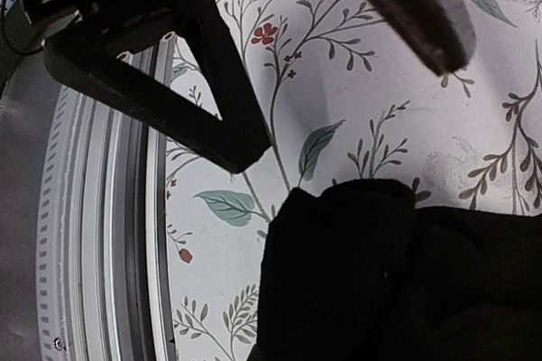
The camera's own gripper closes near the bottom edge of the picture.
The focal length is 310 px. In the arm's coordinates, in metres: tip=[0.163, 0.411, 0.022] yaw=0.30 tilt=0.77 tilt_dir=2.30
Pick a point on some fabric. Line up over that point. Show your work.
Fabric: at (429, 310)
Where the gripper would land: (294, 354)
Error right in the picture ≈ 0.044 m
Error up in the picture ≈ 0.016 m
Picture right, in the arm's axes = (cos(yaw), sin(yaw)) = (cos(0.30), sin(0.30)) = (0.955, 0.296)
Picture up, in the arm's axes = (-sin(yaw), cos(yaw)) = (-0.296, 0.955)
Move = error right · picture right + error up · picture up = 0.044 · (0.955, 0.296) + 0.016 · (-0.296, 0.955) = (0.037, 0.028) m
New position = tip + move = (0.163, 0.411) + (0.037, 0.028) = (0.200, 0.439) m
Length of the move = √(0.037² + 0.028²) = 0.046 m
Lined up already (within 0.02 m)? 0.046 ≥ 0.02, so no
